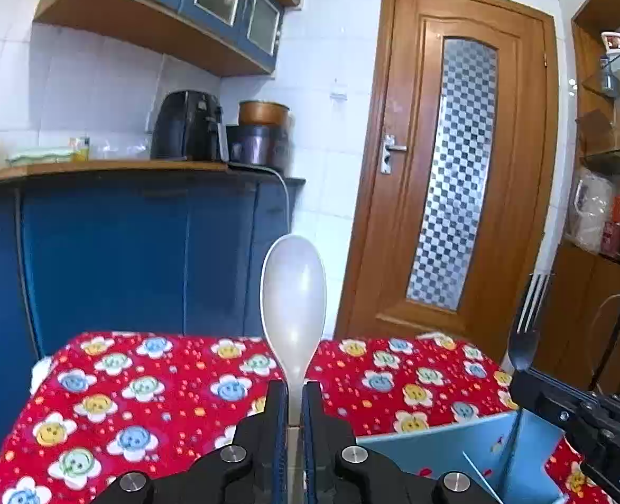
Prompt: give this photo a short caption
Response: robot gripper holding a spoon in a kitchen

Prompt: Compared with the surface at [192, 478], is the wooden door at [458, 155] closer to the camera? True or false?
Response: false

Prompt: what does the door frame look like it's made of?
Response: brown wood

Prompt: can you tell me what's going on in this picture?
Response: a gripper holds a pale spoon upright over a table with a red flowery cloth, with a blue container holding a fork nearby and kitchen cabinets and a door behind.

